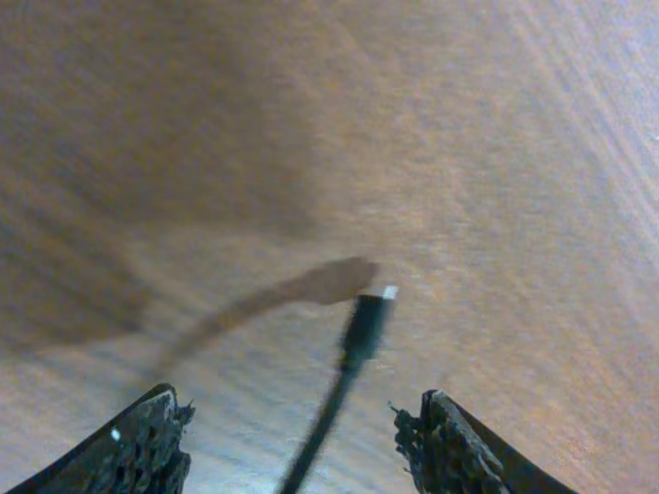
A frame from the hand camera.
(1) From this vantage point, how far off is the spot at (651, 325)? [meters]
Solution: 0.224 meters.
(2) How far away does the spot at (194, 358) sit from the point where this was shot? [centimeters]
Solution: 11.9 centimeters.
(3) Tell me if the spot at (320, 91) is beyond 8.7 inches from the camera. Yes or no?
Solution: No.
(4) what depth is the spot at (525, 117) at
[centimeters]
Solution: 17.3 centimeters.
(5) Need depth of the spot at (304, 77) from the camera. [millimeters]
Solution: 129 millimeters.
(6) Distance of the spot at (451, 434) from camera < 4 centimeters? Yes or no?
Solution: No.
